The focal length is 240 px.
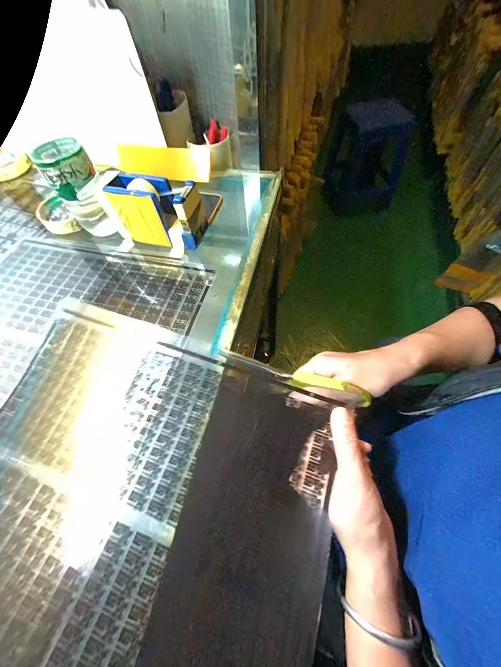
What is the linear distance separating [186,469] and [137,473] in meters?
0.04

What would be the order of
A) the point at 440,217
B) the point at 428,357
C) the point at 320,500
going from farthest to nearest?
the point at 440,217, the point at 428,357, the point at 320,500

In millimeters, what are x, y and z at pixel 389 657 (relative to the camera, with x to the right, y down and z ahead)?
(97, 227, 172)

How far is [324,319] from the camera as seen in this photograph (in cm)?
122.1

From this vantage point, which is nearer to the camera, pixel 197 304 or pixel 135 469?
pixel 135 469

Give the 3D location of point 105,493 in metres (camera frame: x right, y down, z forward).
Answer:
(-0.130, 0.144, 0.220)

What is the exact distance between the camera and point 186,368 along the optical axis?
262 millimetres

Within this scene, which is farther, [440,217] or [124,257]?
[440,217]

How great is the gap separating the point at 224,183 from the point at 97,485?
1.746ft

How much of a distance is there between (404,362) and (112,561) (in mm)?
311

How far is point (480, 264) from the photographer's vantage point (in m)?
0.88

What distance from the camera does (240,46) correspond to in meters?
0.34

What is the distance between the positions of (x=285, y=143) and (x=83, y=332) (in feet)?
1.77

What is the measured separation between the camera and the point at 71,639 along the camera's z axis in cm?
17.6

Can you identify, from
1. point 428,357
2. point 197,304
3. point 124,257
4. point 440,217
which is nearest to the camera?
point 428,357

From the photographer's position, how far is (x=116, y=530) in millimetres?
205

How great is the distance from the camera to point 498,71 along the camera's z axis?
3.086 feet

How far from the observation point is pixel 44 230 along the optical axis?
0.42 metres

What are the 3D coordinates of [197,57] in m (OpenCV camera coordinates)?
(-0.094, -0.489, 0.433)

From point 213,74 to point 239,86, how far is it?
116 millimetres

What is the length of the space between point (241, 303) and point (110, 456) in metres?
0.22

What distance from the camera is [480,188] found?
998 millimetres

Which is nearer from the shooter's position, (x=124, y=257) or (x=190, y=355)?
(x=190, y=355)
